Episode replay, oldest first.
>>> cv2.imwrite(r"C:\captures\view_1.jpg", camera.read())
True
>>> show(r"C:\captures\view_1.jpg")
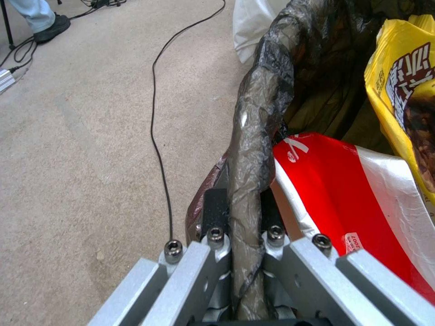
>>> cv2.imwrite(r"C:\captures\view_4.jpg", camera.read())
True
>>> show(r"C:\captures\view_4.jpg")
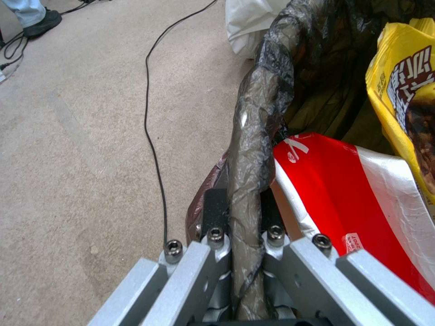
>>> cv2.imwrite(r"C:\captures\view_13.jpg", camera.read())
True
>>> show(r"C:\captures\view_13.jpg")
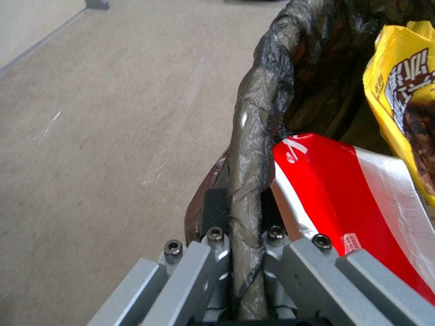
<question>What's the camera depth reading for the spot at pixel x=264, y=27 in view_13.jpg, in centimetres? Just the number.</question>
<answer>94</answer>
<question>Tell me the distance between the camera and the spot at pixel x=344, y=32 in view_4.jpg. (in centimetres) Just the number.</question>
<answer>18</answer>
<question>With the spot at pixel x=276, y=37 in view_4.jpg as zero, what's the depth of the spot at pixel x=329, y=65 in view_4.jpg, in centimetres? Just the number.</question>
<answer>5</answer>
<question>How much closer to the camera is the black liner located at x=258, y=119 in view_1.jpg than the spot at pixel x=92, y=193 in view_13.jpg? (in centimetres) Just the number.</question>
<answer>37</answer>
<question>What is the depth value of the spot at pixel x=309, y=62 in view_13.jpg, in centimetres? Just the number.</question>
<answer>18</answer>
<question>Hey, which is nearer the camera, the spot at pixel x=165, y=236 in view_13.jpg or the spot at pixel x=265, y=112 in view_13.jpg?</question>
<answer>spot at pixel x=265, y=112 in view_13.jpg</answer>
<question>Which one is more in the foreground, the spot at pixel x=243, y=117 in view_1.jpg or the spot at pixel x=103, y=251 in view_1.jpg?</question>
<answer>spot at pixel x=243, y=117 in view_1.jpg</answer>
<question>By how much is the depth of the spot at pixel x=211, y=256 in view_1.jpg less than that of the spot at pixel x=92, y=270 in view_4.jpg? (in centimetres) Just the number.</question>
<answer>34</answer>
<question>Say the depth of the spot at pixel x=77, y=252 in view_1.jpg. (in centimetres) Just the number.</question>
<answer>47</answer>
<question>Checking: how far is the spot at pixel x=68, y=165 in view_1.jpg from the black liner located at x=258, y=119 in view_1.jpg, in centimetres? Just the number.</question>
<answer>66</answer>
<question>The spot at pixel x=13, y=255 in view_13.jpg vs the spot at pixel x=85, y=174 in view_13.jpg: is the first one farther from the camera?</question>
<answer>No</answer>
